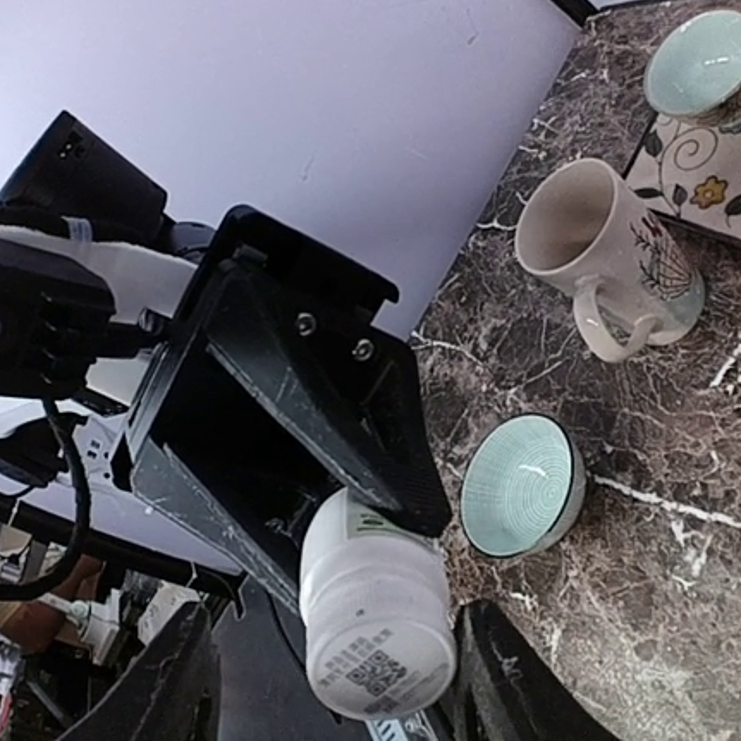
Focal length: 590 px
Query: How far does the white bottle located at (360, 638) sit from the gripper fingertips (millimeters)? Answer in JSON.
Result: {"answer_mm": 5}
